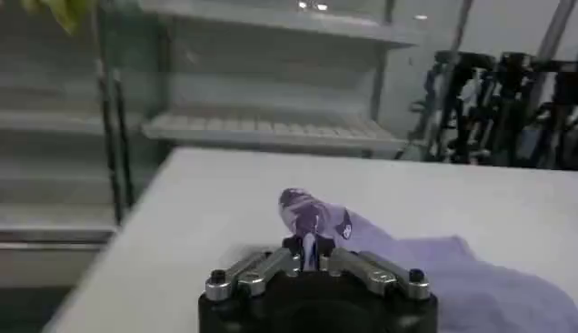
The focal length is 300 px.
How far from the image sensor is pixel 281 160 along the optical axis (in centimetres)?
62.0

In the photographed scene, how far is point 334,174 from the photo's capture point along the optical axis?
0.584 metres

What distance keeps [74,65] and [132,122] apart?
519mm

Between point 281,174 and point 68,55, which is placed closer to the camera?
point 281,174

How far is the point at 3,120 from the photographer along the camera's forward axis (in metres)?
0.880

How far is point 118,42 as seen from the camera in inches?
30.28

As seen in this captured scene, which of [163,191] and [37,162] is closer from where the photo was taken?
[163,191]

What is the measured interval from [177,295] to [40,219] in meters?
1.068

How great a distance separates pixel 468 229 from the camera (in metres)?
0.436

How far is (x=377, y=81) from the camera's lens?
1346 mm

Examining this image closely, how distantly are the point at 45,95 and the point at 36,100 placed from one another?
0.091 m

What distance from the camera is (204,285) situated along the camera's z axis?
0.942 feet

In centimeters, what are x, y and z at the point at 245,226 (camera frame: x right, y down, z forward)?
(-5.6, 7.7, 38.7)

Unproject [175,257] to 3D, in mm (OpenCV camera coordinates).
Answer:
(-121, 97, 318)

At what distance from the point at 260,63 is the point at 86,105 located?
0.673 meters

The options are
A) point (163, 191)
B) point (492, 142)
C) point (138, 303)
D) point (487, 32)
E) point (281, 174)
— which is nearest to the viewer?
point (138, 303)

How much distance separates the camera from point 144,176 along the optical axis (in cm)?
100.6
